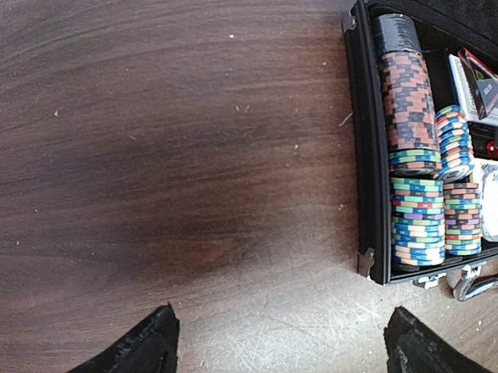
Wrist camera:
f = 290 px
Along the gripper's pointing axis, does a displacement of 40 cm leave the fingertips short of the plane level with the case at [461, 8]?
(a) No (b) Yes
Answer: a
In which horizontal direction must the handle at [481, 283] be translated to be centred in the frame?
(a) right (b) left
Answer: b
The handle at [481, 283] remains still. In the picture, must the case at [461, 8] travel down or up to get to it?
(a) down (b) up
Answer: a
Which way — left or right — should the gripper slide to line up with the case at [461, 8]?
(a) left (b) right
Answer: b
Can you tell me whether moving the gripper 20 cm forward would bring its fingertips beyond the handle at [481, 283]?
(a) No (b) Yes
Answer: b
